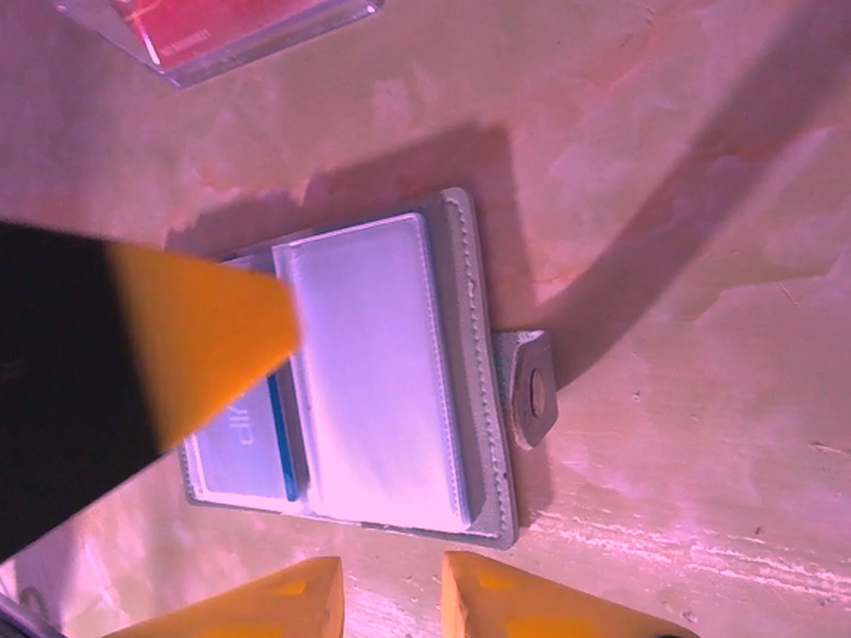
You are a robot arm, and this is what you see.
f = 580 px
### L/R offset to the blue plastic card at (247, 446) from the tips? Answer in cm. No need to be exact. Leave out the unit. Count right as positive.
-5

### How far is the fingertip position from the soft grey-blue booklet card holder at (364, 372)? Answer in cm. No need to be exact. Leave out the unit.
10

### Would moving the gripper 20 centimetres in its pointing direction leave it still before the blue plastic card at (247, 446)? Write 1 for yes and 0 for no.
0

